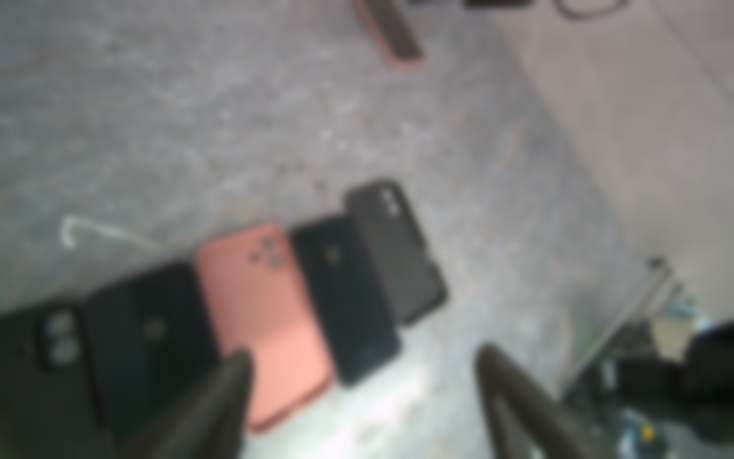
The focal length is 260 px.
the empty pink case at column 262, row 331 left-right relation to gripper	Left.
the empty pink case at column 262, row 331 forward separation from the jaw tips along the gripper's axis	3.8 inches.
